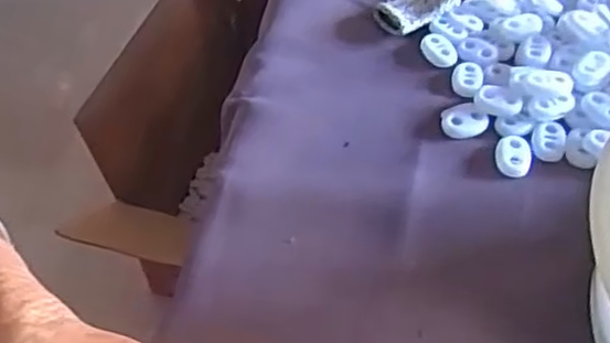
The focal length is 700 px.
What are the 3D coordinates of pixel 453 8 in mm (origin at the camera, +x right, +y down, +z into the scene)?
(81, -89, 377)

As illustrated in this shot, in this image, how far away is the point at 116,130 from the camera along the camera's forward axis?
0.663m

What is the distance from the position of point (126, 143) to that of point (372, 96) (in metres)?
0.391

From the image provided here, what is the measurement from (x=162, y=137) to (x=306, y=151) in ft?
1.422

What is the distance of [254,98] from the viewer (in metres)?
0.344

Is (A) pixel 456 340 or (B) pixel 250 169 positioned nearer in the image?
(A) pixel 456 340

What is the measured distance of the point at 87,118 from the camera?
2.113 feet

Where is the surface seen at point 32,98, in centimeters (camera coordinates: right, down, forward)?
(-51.7, -13.9, 133.3)

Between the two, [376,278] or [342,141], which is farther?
[342,141]

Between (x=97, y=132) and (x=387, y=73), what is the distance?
0.374 metres

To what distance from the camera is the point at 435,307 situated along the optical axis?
0.276 meters

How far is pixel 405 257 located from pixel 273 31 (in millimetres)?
158

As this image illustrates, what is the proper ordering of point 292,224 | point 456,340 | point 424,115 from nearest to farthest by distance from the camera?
point 456,340, point 292,224, point 424,115

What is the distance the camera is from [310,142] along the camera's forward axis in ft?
1.082

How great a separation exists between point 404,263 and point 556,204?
0.073m

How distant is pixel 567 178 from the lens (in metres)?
0.310

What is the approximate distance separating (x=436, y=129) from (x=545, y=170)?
0.173 feet

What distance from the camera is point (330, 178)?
317 millimetres

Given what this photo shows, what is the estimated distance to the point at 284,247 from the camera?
0.296 metres

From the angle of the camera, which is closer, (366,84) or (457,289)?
(457,289)

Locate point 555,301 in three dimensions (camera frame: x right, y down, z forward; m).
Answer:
(0.097, 0.050, 0.273)

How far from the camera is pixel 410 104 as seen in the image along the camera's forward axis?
13.54 inches

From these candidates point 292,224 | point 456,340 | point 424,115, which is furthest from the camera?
point 424,115
